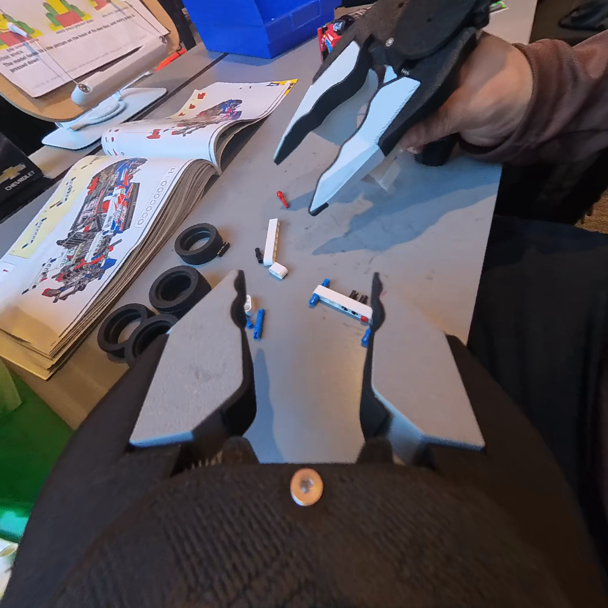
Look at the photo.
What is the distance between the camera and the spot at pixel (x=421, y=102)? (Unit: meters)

0.156

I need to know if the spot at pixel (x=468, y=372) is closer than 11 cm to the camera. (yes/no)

yes

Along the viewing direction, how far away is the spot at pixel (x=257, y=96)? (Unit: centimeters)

44.0

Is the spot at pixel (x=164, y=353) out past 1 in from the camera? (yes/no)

yes

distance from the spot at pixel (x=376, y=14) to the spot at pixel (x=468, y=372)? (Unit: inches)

9.5

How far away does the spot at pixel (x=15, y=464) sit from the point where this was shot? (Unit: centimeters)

11.2

